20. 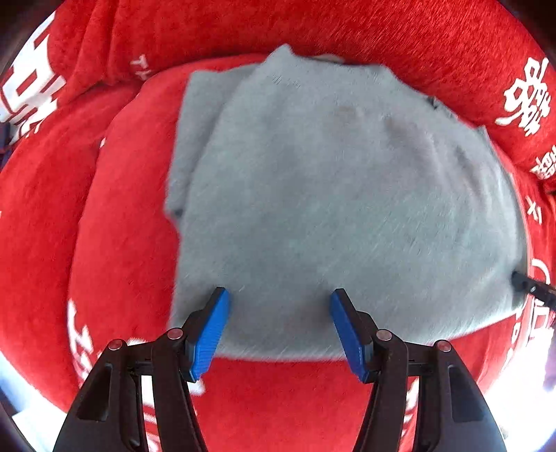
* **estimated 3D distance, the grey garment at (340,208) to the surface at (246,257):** 0.071 metres
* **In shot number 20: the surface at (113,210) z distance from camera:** 0.160 metres
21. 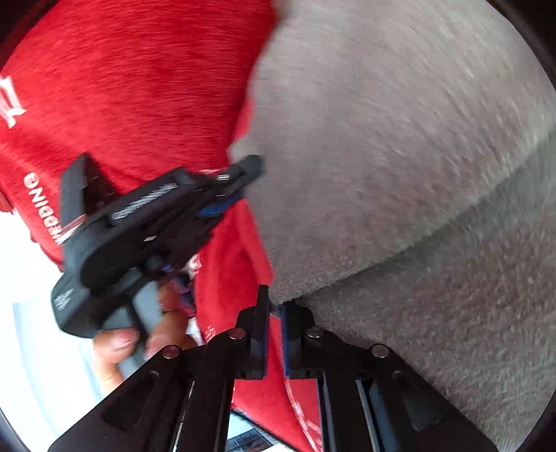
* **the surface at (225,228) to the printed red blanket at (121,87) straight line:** 0.292 metres
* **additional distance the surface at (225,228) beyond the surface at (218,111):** 0.169 metres
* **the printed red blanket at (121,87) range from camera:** 0.133 metres
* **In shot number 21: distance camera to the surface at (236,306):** 0.359 metres
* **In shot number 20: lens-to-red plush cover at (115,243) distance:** 0.151 metres
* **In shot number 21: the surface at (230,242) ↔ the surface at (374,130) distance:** 0.318 metres
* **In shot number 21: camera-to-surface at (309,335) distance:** 0.080 metres
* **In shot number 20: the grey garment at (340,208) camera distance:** 0.142 metres
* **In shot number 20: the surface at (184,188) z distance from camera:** 0.147 metres
